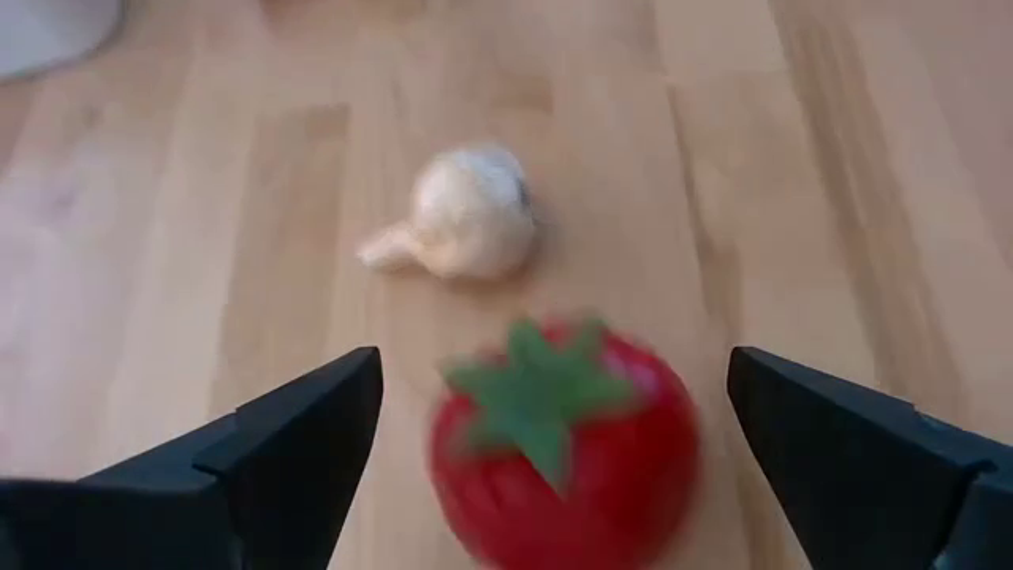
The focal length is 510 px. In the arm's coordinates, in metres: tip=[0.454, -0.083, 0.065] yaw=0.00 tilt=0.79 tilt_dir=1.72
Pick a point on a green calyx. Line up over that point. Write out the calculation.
Green calyx: at (550, 390)
Spot straight below the gripper: (562, 392)
Offset right in the image ≈ -0.003 m
Offset up in the image ≈ 0.001 m
Image right, in the arm's axes = (cos(yaw), sin(yaw)) = (cos(0.00), sin(0.00)) = (1.000, 0.000)
Image up, in the arm's axes = (-sin(yaw), cos(yaw)) = (0.000, 1.000)
Move = offset right * image right + offset up * image up = -0.003 * (1.000, 0.000) + 0.001 * (0.000, 1.000) = (-0.003, 0.001) m
Target = tip + move = (0.454, -0.083) + (-0.003, 0.001) = (0.451, -0.082) m
Length of the move = sqrt((-0.003)^2 + 0.001^2) = 0.003 m
Already lined up (within 0.02 m)? 0.003 < 0.02, so yes
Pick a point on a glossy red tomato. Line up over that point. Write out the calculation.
Glossy red tomato: at (595, 528)
Spot straight below the gripper: (562, 392)
Offset right in the image ≈ 0.006 m
Offset up in the image ≈ -0.029 m
Image right, in the arm's axes = (cos(yaw), sin(yaw)) = (cos(0.00), sin(0.00)) = (1.000, 0.000)
Image up, in the arm's axes = (-sin(yaw), cos(yaw)) = (0.000, 1.000)
Move = offset right * image right + offset up * image up = 0.006 * (1.000, 0.000) + (-0.029) * (0.000, 1.000) = (0.006, -0.029) m
Target = tip + move = (0.454, -0.083) + (0.006, -0.029) = (0.460, -0.112) m
Length of the move = sqrt(0.006^2 + (-0.029)^2) = 0.030 m
Already lined up (within 0.02 m)? 0.030 >= 0.02, so no
